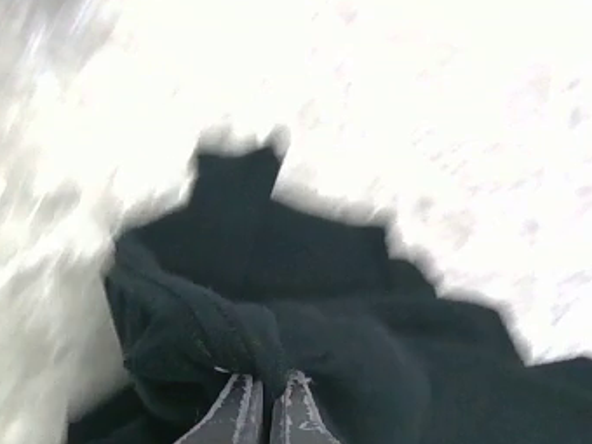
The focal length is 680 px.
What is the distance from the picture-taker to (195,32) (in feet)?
1.336

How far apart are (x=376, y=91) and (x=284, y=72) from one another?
76 millimetres

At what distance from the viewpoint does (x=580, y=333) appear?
0.532 metres

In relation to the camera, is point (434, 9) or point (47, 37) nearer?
point (47, 37)

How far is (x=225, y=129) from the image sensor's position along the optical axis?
395mm

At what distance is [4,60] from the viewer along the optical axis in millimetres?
334

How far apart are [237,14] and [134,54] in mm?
81

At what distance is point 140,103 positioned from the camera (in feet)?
1.211

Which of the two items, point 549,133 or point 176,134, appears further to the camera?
point 549,133

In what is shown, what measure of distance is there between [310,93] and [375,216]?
0.290ft

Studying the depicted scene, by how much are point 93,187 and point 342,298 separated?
14.8 centimetres

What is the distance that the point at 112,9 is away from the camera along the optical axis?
37.9cm

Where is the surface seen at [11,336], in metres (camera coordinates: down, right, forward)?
(0.050, -0.123, 0.292)

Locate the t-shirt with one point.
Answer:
(444, 403)

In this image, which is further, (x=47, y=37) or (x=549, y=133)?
(x=549, y=133)

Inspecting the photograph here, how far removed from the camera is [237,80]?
1.352 ft

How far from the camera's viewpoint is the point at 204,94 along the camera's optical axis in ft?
1.296

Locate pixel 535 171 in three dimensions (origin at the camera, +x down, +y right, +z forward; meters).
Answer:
(-0.041, 0.196, 0.563)
